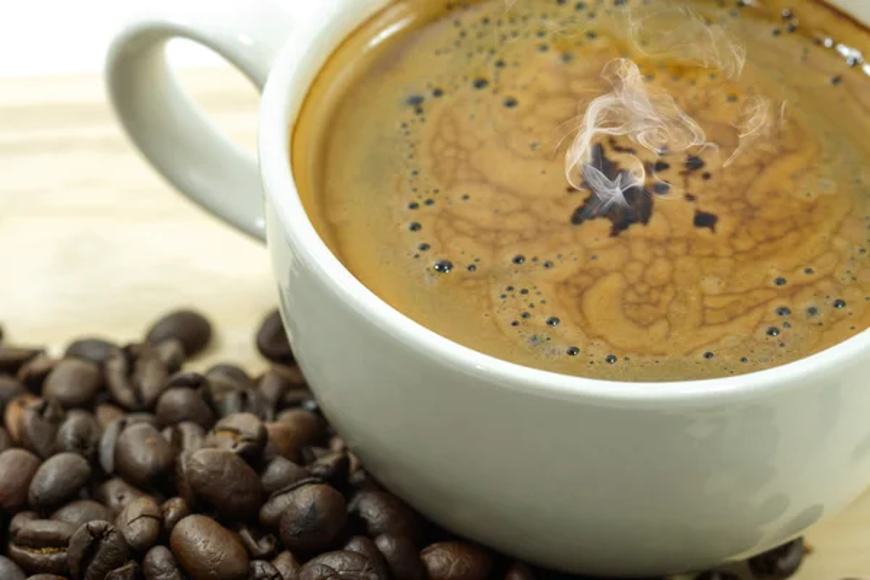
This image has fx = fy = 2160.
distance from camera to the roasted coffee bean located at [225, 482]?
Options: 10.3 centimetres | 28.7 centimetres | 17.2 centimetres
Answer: 28.7 centimetres
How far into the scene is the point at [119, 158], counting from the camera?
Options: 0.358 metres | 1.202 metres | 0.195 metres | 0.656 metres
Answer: 0.358 metres
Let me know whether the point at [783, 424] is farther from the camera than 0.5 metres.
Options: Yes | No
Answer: No
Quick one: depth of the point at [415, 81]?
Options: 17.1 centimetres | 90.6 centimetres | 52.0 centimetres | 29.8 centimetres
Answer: 29.8 centimetres
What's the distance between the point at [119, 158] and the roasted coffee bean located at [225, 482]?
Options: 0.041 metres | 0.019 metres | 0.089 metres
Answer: 0.089 metres
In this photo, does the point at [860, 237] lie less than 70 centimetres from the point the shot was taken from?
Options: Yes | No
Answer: Yes
